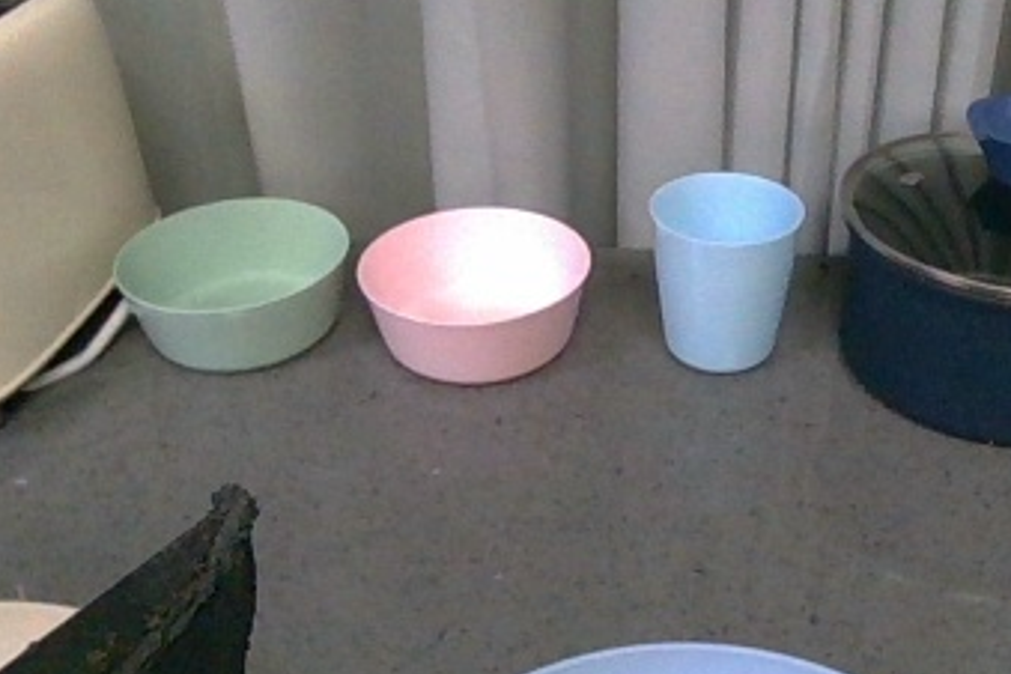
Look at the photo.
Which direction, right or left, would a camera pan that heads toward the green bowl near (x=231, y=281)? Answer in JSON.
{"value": "left"}
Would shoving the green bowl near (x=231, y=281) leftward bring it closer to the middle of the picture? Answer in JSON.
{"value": "no"}
